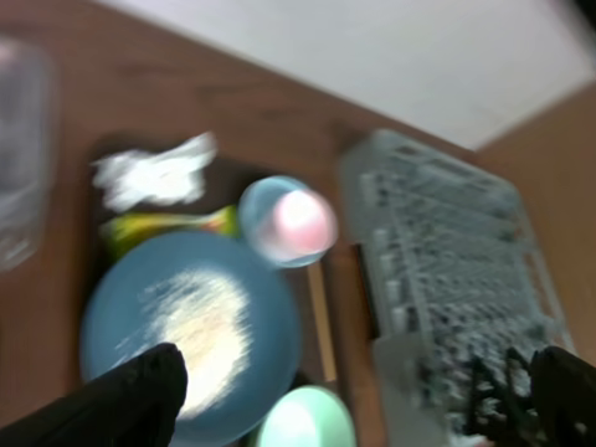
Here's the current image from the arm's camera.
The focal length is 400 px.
Which direction, left or right, aligns the end effector with the large dark blue bowl at (183, 250)? -> Left
Moving forward 600 millimetres along where it's aimed, does the hand stay short of the large dark blue bowl at (183, 250)? -> No
In which direction and by how much should the end effector translate sideways to align with the mint-green bowl at (309, 421)? Roughly is fine. Don't use digits. -> Left by fifty-five millimetres
